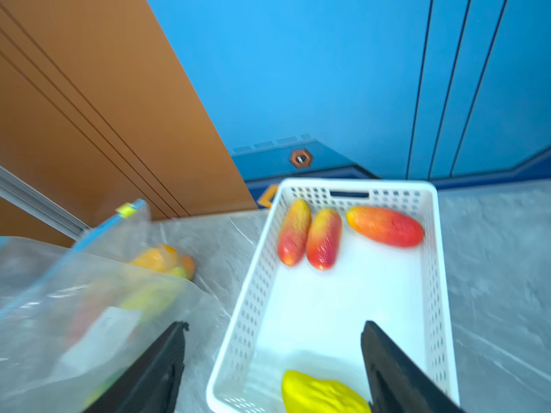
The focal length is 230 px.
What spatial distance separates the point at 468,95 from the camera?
12.91 inches

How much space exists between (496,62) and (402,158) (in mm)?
164

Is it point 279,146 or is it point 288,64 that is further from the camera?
point 279,146

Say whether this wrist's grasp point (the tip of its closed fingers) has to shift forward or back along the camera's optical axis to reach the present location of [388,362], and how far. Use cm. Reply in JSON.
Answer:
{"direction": "back", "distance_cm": 2.1}

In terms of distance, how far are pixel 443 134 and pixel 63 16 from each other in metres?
0.582

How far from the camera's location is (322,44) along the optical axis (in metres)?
0.303

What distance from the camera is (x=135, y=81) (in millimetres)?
367

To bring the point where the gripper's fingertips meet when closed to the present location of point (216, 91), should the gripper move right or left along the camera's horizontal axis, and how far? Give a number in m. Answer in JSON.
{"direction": "left", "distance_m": 0.094}

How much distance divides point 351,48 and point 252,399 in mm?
470

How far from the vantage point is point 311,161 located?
17.89 inches

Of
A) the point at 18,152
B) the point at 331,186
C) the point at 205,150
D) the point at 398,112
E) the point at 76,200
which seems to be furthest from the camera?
the point at 76,200

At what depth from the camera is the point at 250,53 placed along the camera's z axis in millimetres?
322

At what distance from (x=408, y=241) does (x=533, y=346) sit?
16.8cm

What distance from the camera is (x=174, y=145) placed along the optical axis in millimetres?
459

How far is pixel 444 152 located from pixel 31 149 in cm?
84.1

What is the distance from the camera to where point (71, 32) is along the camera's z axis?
322mm

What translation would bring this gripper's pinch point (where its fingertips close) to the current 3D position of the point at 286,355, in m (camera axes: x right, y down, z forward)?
(0.016, 0.160, 0.257)

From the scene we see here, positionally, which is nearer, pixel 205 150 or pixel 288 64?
pixel 288 64

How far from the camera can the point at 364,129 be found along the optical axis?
38.8cm

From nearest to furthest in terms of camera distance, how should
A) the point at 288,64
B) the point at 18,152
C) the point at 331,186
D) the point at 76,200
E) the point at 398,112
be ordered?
the point at 288,64
the point at 398,112
the point at 331,186
the point at 18,152
the point at 76,200

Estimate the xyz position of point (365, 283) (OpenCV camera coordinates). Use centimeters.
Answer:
(14.6, 11.6, 37.8)

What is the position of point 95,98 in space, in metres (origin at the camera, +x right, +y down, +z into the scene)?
(-0.314, -0.176, 0.397)

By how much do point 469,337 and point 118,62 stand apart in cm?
61.1

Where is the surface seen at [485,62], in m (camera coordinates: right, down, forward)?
(0.271, -0.173, 0.297)

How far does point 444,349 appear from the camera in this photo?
9.70 inches

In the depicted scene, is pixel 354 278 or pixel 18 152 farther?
pixel 18 152

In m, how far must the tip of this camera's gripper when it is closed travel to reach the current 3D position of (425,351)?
0.311
